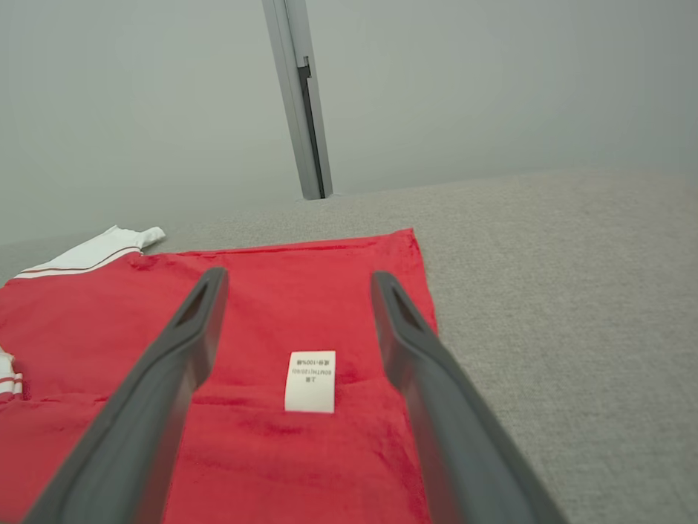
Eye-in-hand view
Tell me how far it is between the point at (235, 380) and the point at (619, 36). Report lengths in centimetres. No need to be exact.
About 73 centimetres.
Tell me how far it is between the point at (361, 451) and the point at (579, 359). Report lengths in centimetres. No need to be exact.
About 13 centimetres.
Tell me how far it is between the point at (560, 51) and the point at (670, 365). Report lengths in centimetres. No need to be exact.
About 57 centimetres.
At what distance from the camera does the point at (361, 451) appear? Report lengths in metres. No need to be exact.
It's roughly 0.17 metres from the lens.
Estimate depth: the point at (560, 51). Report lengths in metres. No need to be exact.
Maybe 0.59 metres.
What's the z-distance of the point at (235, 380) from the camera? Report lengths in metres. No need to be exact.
0.21 metres.
